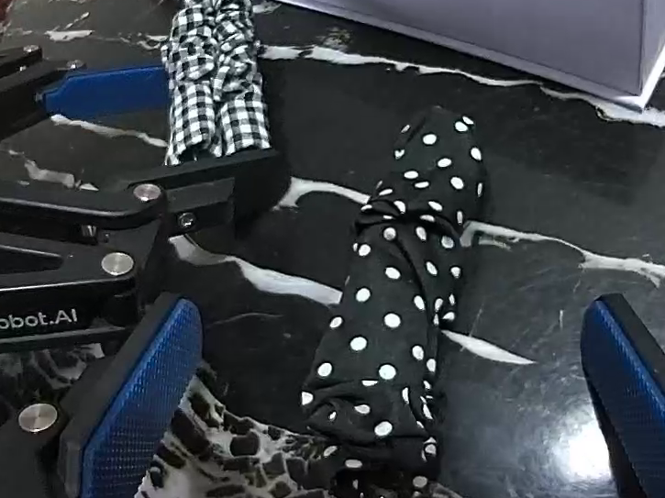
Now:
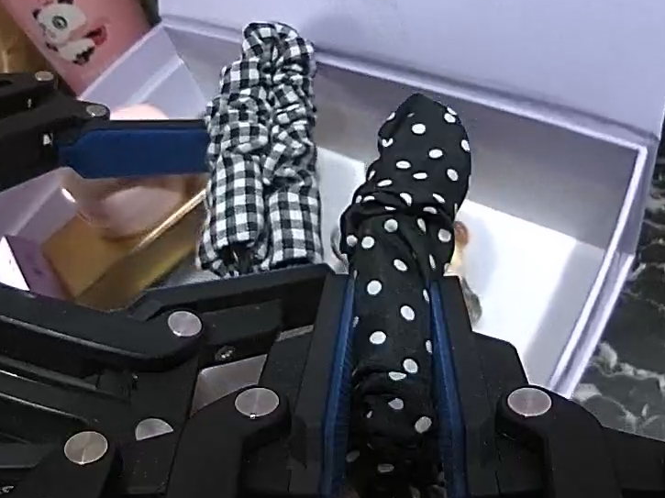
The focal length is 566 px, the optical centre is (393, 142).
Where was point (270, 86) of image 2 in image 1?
moved
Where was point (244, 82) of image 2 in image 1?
moved
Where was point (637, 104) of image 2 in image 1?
out of view
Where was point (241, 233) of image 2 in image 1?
moved
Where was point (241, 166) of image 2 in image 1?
moved
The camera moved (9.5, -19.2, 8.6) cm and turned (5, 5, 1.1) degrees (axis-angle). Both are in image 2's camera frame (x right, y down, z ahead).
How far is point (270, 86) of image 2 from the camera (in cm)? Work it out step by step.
Same point in image 1: it moved, so can't triangulate
Estimated depth ≈ 18.0 cm
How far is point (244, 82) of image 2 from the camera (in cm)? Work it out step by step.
Same point in image 1: it moved, so can't triangulate
Estimated depth ≈ 17.6 cm
